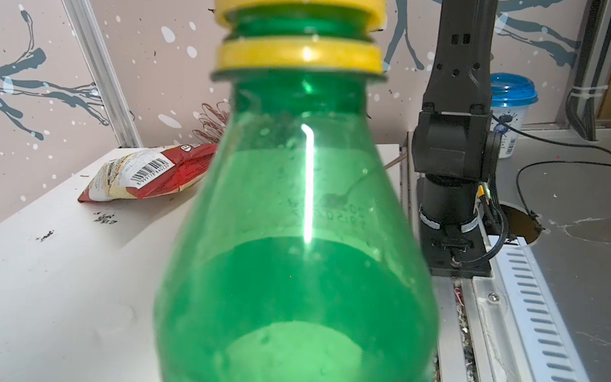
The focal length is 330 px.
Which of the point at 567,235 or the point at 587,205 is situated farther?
the point at 587,205

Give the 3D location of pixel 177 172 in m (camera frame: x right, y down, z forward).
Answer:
(-0.202, -0.027, 0.523)

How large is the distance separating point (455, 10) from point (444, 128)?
104mm

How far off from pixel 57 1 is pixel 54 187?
389 mm

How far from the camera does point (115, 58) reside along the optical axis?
2.677ft

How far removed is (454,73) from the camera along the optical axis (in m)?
0.337

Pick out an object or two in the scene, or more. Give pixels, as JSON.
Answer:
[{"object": "green bottle", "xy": [294, 267]}]

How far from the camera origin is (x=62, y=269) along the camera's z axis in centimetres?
46.8

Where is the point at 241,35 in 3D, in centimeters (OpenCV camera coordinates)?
(-1.0, -2.4, 5.5)

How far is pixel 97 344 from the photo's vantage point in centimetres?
35.4

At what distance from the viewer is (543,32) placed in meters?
0.602

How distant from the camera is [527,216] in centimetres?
45.2

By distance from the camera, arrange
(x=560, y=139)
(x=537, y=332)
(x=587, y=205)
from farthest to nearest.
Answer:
1. (x=560, y=139)
2. (x=587, y=205)
3. (x=537, y=332)

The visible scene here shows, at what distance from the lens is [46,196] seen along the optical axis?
0.671 metres

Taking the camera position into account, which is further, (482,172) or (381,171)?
(482,172)

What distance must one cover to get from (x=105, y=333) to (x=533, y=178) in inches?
24.16

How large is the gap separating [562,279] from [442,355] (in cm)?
16.4

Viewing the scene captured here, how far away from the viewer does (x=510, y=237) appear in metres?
0.423
